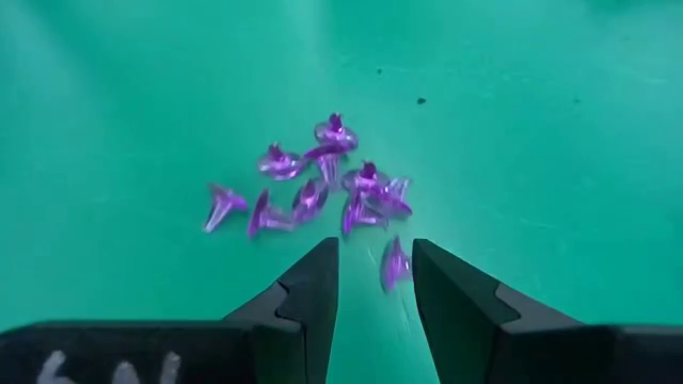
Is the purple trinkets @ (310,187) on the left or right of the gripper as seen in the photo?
The answer is left.

